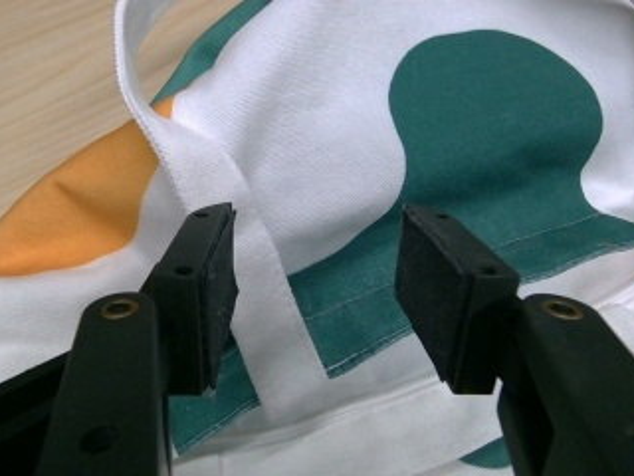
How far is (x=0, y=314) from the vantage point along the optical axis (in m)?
0.125

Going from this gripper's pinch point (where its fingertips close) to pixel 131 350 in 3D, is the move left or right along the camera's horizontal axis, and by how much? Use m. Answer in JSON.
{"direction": "left", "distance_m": 0.030}

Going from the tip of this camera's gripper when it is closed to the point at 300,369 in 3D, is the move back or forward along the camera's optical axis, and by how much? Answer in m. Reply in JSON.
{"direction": "forward", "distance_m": 0.041}

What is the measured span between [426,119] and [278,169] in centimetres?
6.5

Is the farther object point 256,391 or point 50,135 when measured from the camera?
point 50,135

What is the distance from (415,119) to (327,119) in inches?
1.45

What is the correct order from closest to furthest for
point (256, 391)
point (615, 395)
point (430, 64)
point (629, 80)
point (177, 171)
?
point (615, 395)
point (177, 171)
point (256, 391)
point (430, 64)
point (629, 80)

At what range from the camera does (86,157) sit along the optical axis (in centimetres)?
14.8

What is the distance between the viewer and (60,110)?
22.4cm

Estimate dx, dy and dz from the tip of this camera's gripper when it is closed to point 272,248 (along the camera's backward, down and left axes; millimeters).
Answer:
(-21, 1, 16)

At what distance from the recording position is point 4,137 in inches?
8.37

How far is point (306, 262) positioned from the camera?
0.167 m

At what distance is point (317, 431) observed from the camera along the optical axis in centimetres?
15.7

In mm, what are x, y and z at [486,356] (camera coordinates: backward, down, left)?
(-84, 23, -32)

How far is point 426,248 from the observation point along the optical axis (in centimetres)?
9.7

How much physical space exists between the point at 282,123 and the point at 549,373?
12.0 centimetres

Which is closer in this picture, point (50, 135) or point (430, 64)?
point (430, 64)

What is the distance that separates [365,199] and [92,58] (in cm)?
19.0

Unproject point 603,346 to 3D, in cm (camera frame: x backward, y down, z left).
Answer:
(-6.8, 1.6, -4.3)

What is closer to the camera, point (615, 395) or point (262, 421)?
point (615, 395)

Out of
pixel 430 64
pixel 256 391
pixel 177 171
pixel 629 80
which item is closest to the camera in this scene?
pixel 177 171

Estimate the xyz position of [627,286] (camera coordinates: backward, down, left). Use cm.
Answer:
(-20.2, 2.2, -13.9)

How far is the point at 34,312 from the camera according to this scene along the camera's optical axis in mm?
129

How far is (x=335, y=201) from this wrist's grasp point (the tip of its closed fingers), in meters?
0.051

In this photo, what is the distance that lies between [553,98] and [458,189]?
2.39 inches

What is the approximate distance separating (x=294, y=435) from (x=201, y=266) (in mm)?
102

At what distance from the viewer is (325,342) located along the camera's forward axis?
0.523ft
